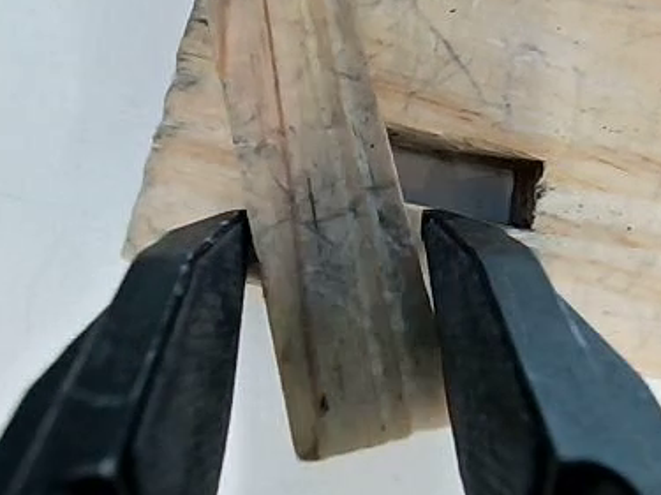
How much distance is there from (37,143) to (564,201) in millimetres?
110

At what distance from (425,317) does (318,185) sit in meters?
0.030

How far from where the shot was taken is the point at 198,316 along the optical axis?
0.071m

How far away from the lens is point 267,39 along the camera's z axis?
0.333 feet

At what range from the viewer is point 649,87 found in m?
0.113

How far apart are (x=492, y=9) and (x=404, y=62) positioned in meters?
0.024

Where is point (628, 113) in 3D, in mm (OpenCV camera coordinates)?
(63, -28, 112)

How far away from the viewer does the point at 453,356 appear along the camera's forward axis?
8.2cm

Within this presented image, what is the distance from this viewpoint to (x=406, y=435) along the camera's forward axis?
9.2 cm

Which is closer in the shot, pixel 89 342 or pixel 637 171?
pixel 89 342

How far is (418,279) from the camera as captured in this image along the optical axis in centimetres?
9.4

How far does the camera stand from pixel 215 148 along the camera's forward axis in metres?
0.108

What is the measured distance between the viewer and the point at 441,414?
92 millimetres

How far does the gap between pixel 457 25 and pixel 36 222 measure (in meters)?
0.099

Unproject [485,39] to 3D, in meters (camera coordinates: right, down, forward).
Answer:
(0.034, -0.045, 0.114)

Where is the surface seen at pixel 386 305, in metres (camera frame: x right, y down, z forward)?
(0.010, 0.010, 0.094)

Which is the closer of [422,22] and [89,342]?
[89,342]

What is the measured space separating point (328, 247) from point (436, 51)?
52mm

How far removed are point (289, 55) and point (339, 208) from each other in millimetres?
32

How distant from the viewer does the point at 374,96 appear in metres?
0.101

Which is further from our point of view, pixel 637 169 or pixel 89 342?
pixel 637 169
